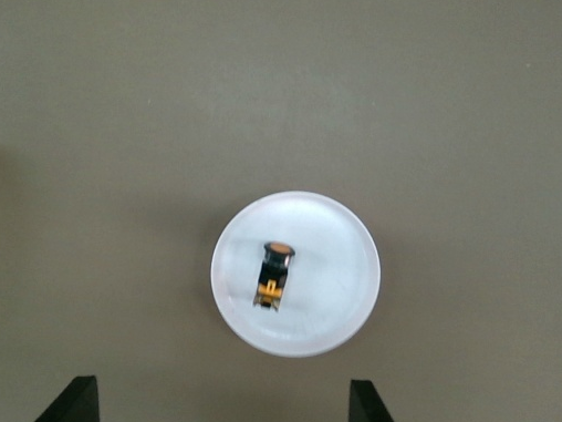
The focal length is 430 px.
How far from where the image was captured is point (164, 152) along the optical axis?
1.555ft

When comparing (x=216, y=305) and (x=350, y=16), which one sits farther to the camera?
(x=216, y=305)

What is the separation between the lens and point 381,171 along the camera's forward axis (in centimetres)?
47.6

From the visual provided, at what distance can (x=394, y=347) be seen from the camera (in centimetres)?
49.6

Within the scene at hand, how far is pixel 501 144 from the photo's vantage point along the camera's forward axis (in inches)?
18.61

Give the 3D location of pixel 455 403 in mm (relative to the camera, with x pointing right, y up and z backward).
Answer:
(206, -228, -503)

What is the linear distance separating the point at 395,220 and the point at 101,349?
0.378 metres

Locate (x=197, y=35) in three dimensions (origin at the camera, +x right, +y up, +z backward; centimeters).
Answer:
(-9.0, 18.6, -46.1)

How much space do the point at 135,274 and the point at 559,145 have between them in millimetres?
486

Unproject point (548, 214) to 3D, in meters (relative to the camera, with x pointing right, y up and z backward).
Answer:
(0.290, -0.004, -0.481)

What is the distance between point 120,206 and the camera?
48.0cm

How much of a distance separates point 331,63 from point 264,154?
0.118 metres

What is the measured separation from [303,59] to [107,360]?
1.363 ft

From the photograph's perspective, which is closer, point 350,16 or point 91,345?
point 350,16

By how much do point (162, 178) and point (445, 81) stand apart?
0.322 metres

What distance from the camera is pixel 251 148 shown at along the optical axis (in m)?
0.473

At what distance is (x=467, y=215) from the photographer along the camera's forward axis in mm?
481

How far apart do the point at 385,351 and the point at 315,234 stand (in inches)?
6.38

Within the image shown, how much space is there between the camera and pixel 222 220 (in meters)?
0.482

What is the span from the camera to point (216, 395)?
1.649 ft
